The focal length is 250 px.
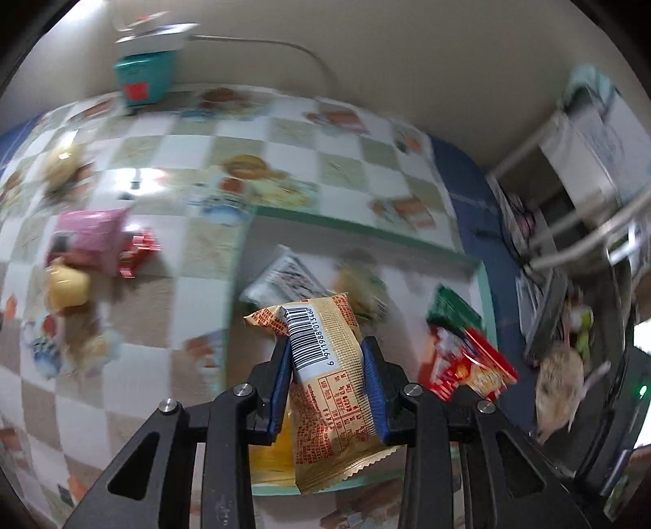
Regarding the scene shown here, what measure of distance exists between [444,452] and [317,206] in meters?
0.25

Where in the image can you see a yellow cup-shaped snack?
(67, 281)

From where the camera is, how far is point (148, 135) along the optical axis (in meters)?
0.22

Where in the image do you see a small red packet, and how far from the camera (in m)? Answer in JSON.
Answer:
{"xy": [136, 252], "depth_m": 0.168}

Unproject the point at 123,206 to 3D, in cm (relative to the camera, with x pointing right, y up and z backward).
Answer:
(-20.6, 7.5, -18.7)

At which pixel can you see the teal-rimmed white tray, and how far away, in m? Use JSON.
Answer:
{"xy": [350, 226], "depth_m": 0.235}

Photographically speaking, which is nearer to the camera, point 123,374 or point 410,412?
point 410,412

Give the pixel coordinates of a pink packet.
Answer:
(90,240)

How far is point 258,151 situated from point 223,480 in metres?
0.30

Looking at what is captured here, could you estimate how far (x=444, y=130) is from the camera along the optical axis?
417 mm

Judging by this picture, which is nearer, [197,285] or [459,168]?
[197,285]

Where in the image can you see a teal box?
(143,77)

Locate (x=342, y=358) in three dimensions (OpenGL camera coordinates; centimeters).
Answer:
(0.8, -3.5, -10.8)

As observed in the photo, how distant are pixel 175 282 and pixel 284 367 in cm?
14.8

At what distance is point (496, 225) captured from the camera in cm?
39.9

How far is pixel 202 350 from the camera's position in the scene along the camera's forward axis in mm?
178

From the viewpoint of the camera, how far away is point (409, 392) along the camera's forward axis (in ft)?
0.24

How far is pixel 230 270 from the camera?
0.21m

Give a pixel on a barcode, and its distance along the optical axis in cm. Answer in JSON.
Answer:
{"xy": [326, 366], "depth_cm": 10.3}

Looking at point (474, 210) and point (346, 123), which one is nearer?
point (346, 123)

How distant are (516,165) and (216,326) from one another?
0.70m

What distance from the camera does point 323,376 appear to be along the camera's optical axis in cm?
10.0

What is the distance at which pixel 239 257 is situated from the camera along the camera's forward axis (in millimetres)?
188
